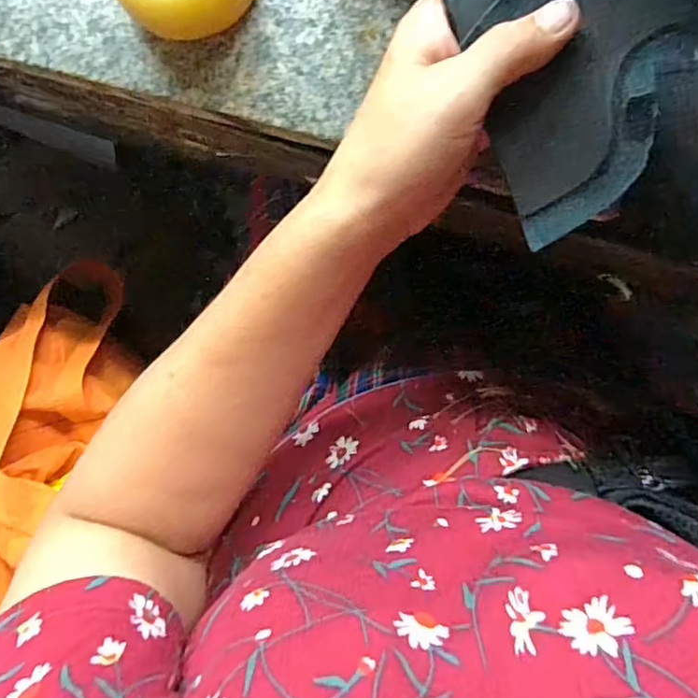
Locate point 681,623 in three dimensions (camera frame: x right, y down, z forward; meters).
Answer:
(0.115, 0.091, 0.228)

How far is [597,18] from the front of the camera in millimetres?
206

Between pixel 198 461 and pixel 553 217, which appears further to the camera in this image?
pixel 198 461

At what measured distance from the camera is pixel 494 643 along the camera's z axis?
22.9 centimetres

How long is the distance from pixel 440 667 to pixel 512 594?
41 millimetres

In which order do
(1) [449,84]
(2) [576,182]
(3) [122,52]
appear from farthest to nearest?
1. (3) [122,52]
2. (2) [576,182]
3. (1) [449,84]

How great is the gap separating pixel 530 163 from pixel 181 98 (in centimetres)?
17.1

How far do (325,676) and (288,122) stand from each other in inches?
8.89

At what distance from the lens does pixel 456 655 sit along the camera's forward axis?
0.22 metres

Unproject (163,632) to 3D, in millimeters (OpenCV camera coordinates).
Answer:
(-77, 111, 256)

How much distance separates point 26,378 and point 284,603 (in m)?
0.31

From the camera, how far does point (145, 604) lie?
0.841 ft

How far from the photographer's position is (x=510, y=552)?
26.3 cm

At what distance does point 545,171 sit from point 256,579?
0.698 ft

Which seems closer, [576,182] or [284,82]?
[576,182]

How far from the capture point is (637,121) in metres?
0.22

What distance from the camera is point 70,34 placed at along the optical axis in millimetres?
265

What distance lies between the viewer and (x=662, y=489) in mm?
331

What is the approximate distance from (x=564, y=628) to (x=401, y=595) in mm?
59

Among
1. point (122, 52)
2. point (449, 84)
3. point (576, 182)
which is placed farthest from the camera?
point (122, 52)

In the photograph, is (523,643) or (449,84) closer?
(449,84)

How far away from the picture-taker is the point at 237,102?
0.27m

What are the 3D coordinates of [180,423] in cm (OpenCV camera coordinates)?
(-7.9, 3.2, 27.4)
